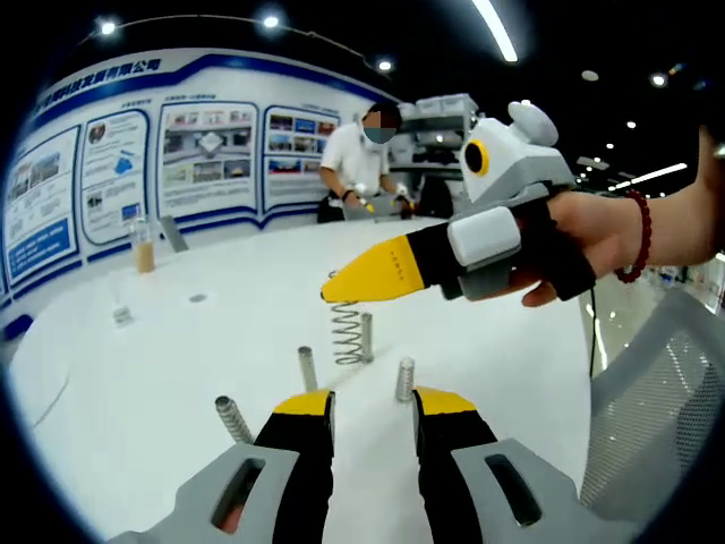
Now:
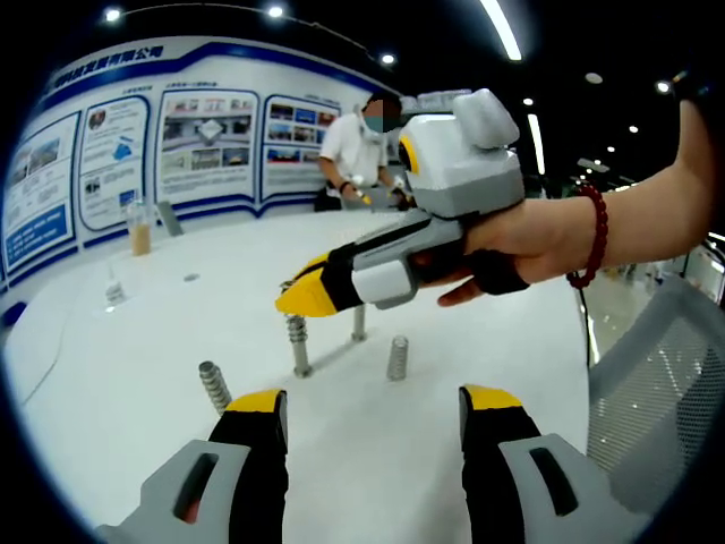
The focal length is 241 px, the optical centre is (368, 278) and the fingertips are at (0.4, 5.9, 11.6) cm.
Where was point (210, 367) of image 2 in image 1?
[226, 402]
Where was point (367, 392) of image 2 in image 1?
[375, 414]
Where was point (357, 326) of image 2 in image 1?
[365, 348]
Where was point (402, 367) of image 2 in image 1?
[409, 389]
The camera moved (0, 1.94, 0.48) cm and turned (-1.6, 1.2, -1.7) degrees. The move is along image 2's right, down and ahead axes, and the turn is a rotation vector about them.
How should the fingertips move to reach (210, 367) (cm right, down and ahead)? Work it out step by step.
In image 1: (226, 402)
Lens distortion: too large to triangulate
Depth ≈ 12.1 cm
Right of the camera ≈ -10.0 cm
Down from the camera ≈ 5.7 cm
Offset = (right, down, depth) - fingertips = (-10.0, 5.7, 12.1) - (0.4, 5.9, 11.6) = (-10.4, -0.2, 0.5) cm
Between the fingers? no
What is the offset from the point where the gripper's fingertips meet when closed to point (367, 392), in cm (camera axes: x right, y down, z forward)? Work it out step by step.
In image 1: (375, 414)
Lens distortion: too large to triangulate
Depth ≈ 18.6 cm
Right of the camera ≈ -0.1 cm
Down from the camera ≈ 9.6 cm
Offset = (right, down, depth) - fingertips = (-0.1, 9.6, 18.6) - (0.4, 5.9, 11.6) = (-0.5, 3.7, 7.0) cm
Between the fingers? no
